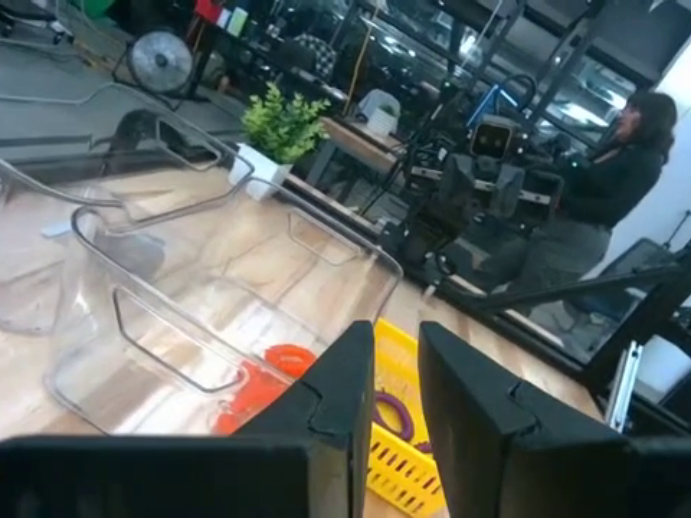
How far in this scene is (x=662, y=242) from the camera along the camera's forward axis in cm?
392.9

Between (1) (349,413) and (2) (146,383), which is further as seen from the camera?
(2) (146,383)

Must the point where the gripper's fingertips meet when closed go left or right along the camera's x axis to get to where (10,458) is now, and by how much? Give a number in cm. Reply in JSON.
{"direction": "left", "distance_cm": 3.8}

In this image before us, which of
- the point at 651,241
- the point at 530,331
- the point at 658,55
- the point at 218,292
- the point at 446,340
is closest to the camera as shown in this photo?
the point at 446,340

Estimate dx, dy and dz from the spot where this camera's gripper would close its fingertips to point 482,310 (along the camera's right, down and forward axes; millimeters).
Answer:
(212, 63, 646)

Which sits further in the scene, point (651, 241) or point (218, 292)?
point (651, 241)

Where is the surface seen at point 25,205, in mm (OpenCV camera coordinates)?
(-279, -47, 410)

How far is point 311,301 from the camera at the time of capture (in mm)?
528

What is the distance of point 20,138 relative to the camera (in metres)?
2.427

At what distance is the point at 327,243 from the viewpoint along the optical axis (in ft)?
2.339

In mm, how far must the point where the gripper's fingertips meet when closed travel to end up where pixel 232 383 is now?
143

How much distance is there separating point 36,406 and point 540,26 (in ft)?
16.608

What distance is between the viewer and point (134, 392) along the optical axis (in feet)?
0.980

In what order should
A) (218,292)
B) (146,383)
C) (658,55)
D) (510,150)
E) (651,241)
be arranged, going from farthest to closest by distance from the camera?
(658,55), (651,241), (510,150), (218,292), (146,383)

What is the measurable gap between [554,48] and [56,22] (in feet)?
14.562

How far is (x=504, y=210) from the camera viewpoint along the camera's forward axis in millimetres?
577

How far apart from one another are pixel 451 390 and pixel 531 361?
28.34 inches

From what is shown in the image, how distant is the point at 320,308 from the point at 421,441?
18.9 centimetres

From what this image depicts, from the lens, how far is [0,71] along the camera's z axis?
3054 millimetres

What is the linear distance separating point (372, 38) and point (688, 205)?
3.186 m

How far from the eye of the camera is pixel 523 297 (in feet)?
2.426

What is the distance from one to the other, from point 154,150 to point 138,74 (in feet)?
13.263

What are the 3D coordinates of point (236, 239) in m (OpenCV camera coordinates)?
(-0.131, -0.023, 0.567)

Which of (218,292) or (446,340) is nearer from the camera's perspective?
(446,340)

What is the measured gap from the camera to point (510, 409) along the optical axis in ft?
0.212

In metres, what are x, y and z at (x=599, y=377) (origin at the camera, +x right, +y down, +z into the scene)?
(0.413, 0.193, 0.742)

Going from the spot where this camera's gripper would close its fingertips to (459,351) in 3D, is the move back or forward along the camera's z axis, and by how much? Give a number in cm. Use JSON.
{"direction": "back", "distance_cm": 2.2}
